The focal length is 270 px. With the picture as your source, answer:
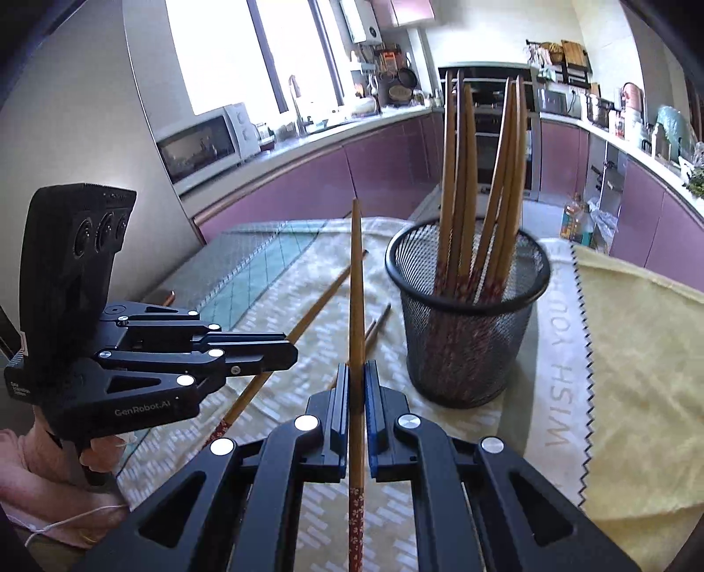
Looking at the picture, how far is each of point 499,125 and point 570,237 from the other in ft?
3.351

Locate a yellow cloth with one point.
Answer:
[638, 361]

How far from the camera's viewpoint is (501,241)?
0.133 metres

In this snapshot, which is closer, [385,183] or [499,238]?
[499,238]

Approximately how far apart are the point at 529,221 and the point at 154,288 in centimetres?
207.9

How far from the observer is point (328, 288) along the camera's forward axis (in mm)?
282

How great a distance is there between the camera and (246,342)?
13.6 centimetres

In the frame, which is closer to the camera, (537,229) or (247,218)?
(247,218)

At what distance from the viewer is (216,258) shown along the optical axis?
420 millimetres

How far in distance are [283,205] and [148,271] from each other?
0.496 metres

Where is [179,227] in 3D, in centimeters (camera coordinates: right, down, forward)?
(-36.8, -16.3, 46.7)

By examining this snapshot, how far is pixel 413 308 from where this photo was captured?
0.416 ft

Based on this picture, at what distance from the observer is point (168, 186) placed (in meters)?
0.417

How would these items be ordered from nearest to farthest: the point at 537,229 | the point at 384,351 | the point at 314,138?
the point at 384,351 → the point at 314,138 → the point at 537,229

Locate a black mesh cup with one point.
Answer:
[467,352]

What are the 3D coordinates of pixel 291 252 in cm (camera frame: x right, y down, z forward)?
(-8.6, -7.3, 36.3)

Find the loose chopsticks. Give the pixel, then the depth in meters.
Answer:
(379, 324), 0.230 meters

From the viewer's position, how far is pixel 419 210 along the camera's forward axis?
1862 mm

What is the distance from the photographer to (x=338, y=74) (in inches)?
64.91
